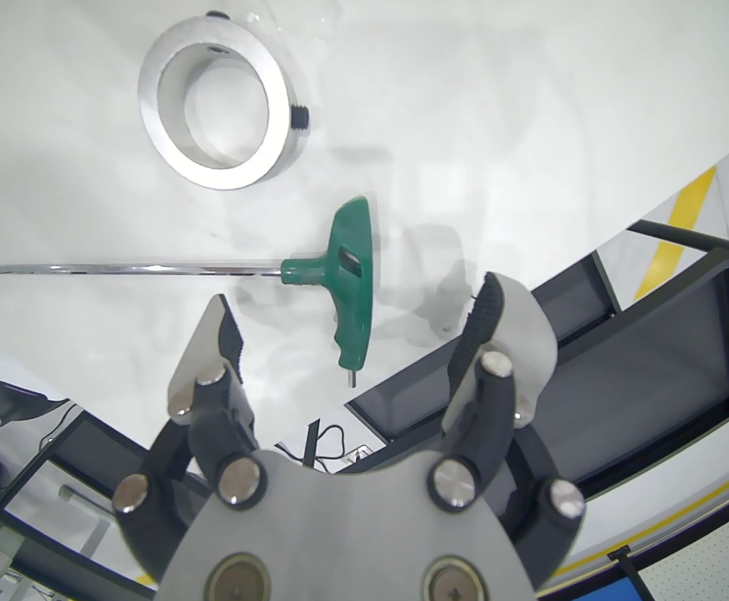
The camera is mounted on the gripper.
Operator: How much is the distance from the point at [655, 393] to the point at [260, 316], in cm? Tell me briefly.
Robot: Straight line: 66.2 centimeters.
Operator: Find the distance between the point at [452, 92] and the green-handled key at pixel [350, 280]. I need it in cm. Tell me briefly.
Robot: Estimated: 7.6 centimeters.
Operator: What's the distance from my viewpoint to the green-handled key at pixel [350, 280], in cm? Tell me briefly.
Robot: About 11.0 centimeters from the camera.
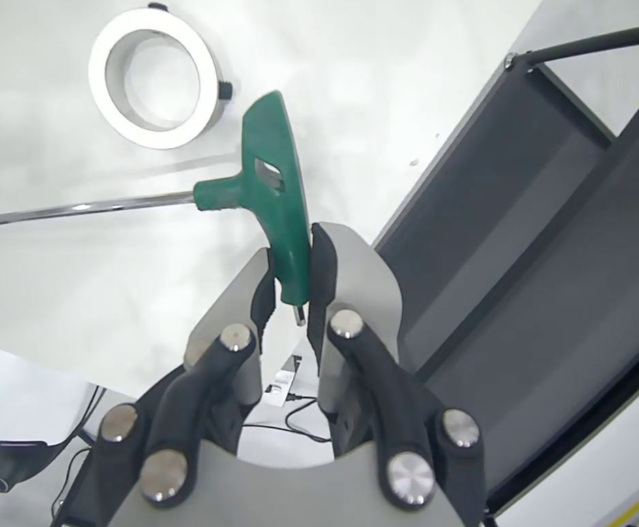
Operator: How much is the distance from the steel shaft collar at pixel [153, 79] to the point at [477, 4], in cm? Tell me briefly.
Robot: Straight line: 13.9 centimeters.
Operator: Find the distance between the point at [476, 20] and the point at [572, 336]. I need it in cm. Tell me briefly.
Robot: Estimated: 53.9 centimeters.
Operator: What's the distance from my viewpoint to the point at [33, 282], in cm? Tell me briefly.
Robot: About 16.2 centimeters from the camera.
